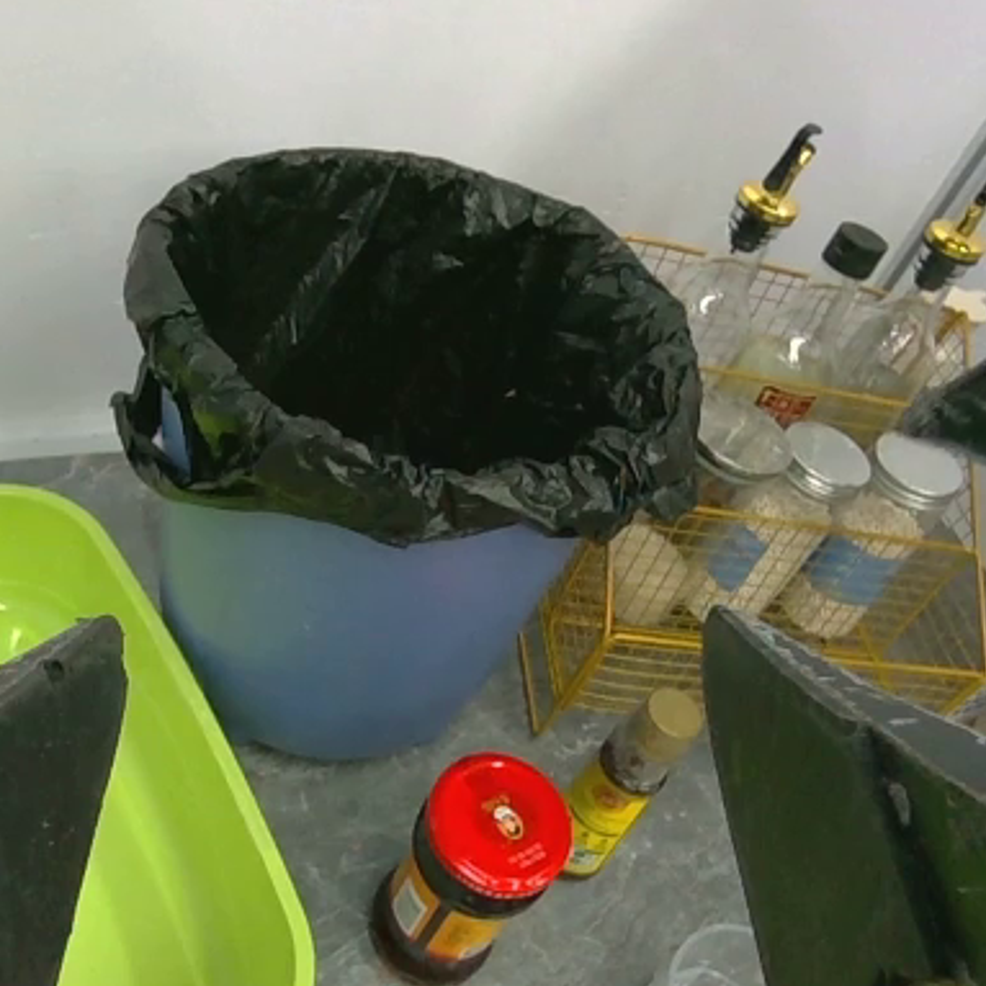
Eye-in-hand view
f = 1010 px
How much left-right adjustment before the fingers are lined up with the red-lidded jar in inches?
right 1.3

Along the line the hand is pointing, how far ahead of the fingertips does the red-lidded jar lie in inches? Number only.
3.8

